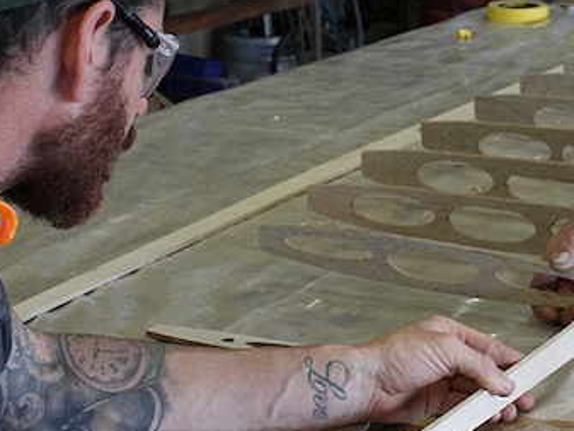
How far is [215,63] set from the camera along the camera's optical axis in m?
6.43

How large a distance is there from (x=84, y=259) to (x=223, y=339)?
0.63 meters

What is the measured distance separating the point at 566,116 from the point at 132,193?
0.97m

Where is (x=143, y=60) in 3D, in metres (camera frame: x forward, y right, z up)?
(1.75, -0.16, 0.18)

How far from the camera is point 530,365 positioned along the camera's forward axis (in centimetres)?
204

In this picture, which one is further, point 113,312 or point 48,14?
point 113,312

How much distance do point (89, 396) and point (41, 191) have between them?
34cm

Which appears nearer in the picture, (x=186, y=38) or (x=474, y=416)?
(x=474, y=416)

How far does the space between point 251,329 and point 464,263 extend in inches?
14.2

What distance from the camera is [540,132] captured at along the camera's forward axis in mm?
3074

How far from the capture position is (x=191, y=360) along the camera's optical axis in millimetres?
2063

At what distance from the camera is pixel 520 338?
7.58ft

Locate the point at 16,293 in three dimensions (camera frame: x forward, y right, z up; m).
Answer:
(2.64, -0.45, -0.13)

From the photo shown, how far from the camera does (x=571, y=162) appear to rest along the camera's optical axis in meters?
3.04

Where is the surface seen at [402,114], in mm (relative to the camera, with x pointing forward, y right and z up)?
(3674, 277, 241)

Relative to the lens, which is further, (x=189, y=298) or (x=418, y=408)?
(x=189, y=298)

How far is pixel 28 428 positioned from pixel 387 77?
229 cm

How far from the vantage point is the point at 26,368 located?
1.98m

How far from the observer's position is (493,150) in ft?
10.8

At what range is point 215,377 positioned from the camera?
2029 mm

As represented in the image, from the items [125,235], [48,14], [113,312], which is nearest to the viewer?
[48,14]

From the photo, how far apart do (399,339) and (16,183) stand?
56 centimetres

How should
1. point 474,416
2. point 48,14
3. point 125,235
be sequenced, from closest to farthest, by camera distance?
point 48,14 → point 474,416 → point 125,235
